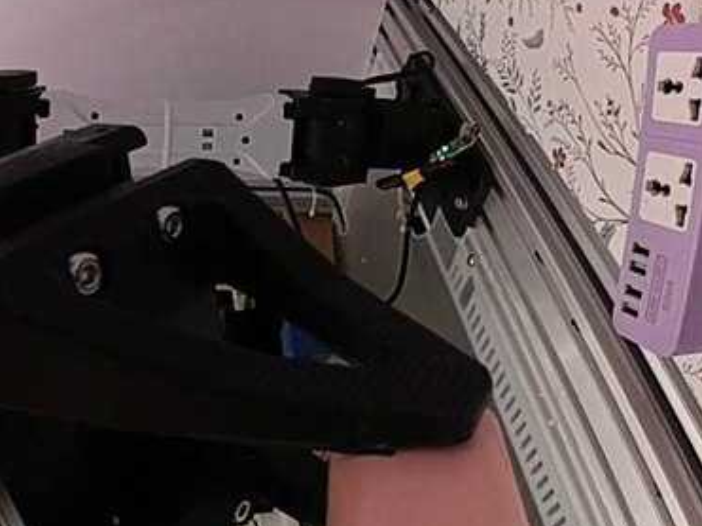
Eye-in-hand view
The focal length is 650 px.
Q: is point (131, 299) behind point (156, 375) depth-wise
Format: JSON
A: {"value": true}
